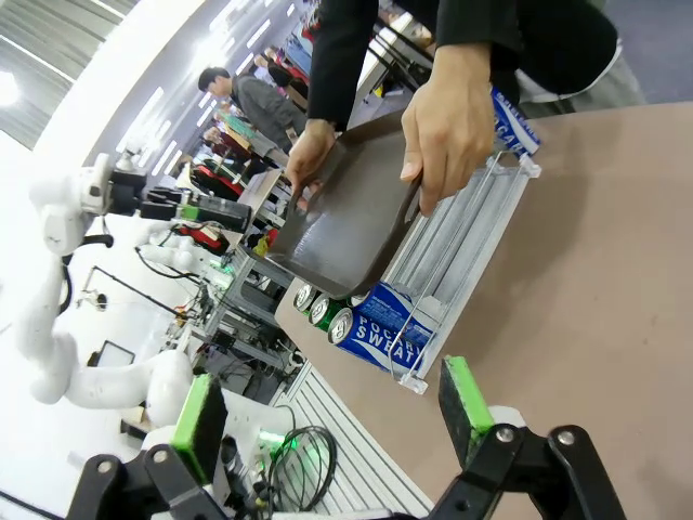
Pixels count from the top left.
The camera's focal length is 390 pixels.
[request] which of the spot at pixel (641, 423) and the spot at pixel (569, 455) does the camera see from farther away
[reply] The spot at pixel (641, 423)
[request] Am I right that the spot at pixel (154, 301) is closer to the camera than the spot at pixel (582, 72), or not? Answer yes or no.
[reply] No
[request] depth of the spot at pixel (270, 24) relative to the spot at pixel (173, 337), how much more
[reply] 1.41 m
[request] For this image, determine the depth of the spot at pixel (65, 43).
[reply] 2.75 m
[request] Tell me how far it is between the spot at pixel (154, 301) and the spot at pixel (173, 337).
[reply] 0.30 m
